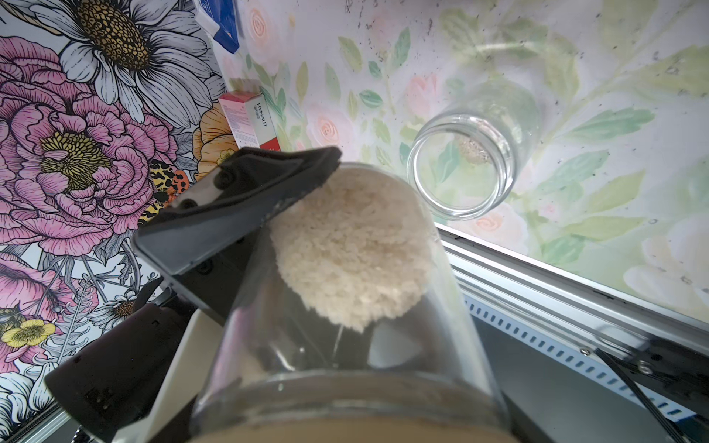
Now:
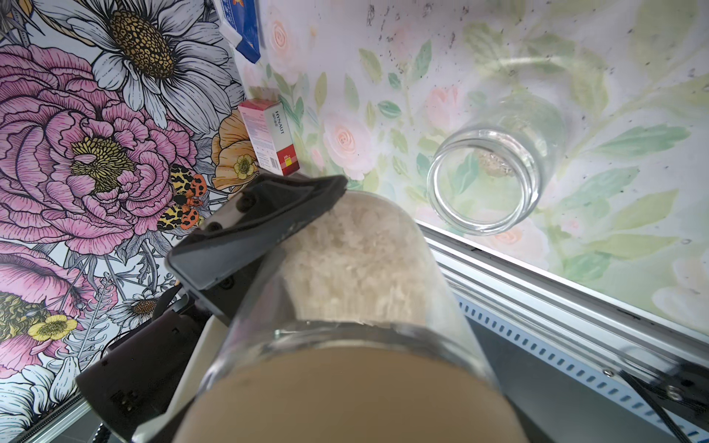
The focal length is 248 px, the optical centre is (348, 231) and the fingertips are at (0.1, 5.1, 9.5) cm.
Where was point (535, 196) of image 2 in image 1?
[510, 180]
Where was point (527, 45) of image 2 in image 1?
[501, 31]
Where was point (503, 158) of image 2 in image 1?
[480, 143]
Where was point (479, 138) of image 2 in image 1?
[457, 123]
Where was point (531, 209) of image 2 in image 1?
[506, 193]
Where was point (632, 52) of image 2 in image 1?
[600, 36]
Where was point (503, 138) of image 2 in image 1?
[481, 124]
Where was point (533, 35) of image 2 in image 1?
[507, 20]
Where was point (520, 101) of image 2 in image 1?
[497, 86]
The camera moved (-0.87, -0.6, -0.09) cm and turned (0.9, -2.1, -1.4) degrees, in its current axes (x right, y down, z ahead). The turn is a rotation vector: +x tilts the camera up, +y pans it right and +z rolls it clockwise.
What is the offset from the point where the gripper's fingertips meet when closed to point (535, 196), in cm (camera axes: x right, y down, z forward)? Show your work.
Same point in image 1: (510, 180)
Lens distortion: small
With the camera's turn undone = (510, 180) rotated by (-0.9, 2.1, 1.4) degrees = (524, 187)
Disparity in x = 524 - 535 = -11 px
Pixels from centre = 524 - 348 = 176 px
Depth = (focal length * move right - pixels from centre * move ahead) / disparity = (248 * (-0.87) - 176 * (-0.09)) / (-11) = (-215.76 - (-15.84)) / (-11) = -199.92 / (-11) = 18.2 cm
Right of the camera ≈ 13.7 cm
Down from the camera ≈ -2.4 cm
From the fingertips = (right, down, depth) - fingertips = (13.7, -2.4, 18.2) - (0.1, 5.1, 9.5) = (13.6, -7.5, 8.7) cm
Between the fingers? no
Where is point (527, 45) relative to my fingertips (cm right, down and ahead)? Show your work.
Same point in image 1: (501, 31)
Lens distortion: small
With the camera's turn undone = (501, 31) rotated by (-0.9, 2.1, 1.4) degrees = (517, 37)
Disparity in x = 517 - 527 = -10 px
Pixels from centre = 517 - 348 = 169 px
Depth = (focal length * move right - pixels from centre * move ahead) / disparity = (248 * (-0.87) - 169 * (-0.09)) / (-10) = (-215.76 - (-15.21)) / (-10) = -200.55 / (-10) = 20.1 cm
Right of the camera ≈ 14.5 cm
Down from the camera ≈ -14.1 cm
From the fingertips = (right, down, depth) - fingertips = (14.5, -14.1, 20.1) - (0.1, 5.1, 9.5) = (14.4, -19.2, 10.6) cm
Between the fingers? no
